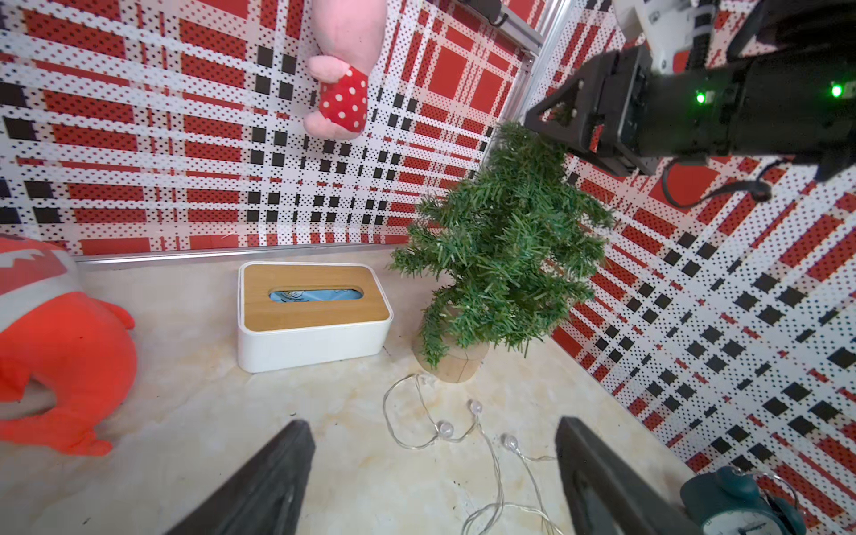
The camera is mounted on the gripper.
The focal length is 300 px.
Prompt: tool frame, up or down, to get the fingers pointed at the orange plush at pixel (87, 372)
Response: down

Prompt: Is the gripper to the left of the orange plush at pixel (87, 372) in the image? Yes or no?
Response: no

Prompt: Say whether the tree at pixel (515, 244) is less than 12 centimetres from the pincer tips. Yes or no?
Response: no

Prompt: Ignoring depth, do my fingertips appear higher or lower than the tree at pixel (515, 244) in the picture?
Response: lower

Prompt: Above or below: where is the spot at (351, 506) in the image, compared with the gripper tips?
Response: below

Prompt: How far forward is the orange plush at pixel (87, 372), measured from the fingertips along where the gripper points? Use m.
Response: around 0.122 metres

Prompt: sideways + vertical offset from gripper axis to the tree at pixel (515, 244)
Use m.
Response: 0.078 metres right and 0.023 metres down

